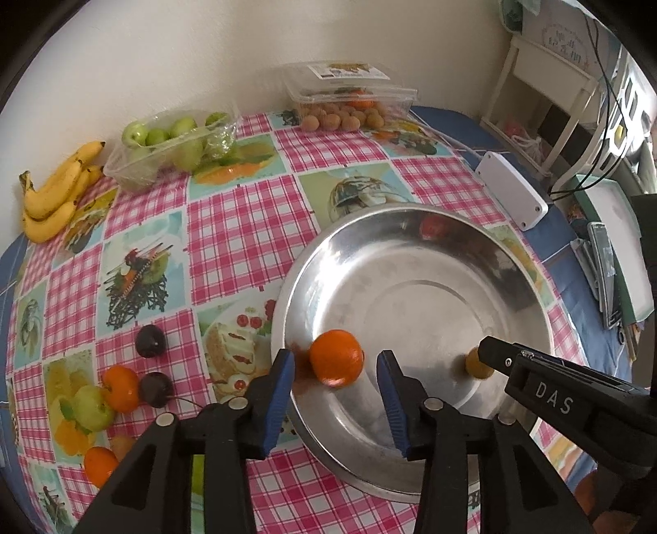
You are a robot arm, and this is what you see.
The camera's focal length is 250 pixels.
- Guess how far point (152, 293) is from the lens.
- Roughly 0.183 m.
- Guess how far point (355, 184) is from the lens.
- Roughly 0.253 m.
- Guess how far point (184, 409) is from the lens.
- Roughly 0.146 m.
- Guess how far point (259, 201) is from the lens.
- Roughly 0.233 m.
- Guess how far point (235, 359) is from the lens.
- Roughly 0.168 m.
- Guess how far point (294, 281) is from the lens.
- Roughly 0.163 m.
